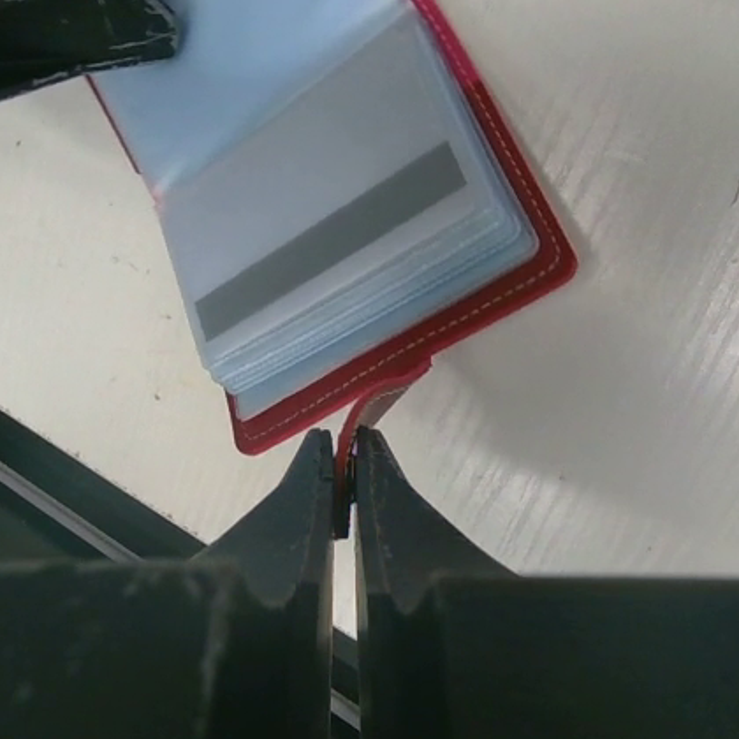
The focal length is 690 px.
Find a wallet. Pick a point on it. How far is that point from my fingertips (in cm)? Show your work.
Where the fingertips would meet: pixel (347, 445), depth ≈ 14.9 cm
Wallet: pixel (358, 215), depth ≈ 18.1 cm
Forward = object depth - fingertip depth = 18.1 - 14.9 = 3.2 cm
Right of the fingertips ≈ 0.2 cm
Down from the fingertips ≈ -5.7 cm
Total distance = sqrt(forward^2 + right^2 + down^2) = sqrt(3.2^2 + 0.2^2 + (-5.7)^2) = 6.5 cm
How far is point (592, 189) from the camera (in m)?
0.170
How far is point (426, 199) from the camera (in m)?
0.174
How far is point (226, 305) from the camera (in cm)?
19.8
